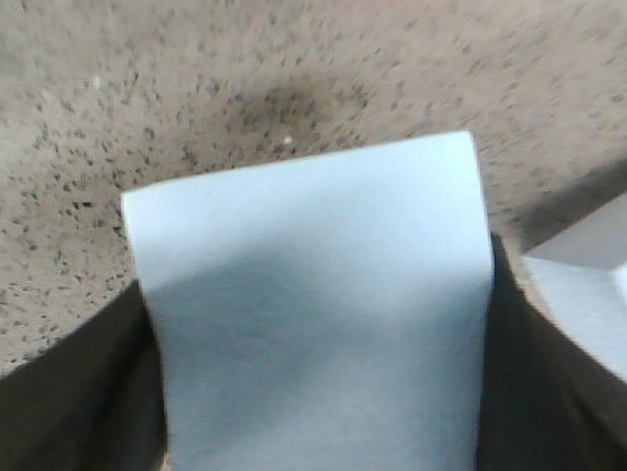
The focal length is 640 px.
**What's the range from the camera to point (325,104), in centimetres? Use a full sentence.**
From the viewpoint of this photo, point (325,104) is 22.1 cm away.

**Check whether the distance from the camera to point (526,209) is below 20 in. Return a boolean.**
True

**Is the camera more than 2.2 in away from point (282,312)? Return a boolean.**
True

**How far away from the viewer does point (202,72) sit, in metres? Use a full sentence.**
Point (202,72) is at a depth of 0.215 m.

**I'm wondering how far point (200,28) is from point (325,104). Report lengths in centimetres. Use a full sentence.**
Point (325,104) and point (200,28) are 5.0 cm apart.

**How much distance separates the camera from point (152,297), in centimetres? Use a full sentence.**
The distance between the lens and point (152,297) is 10.2 cm.

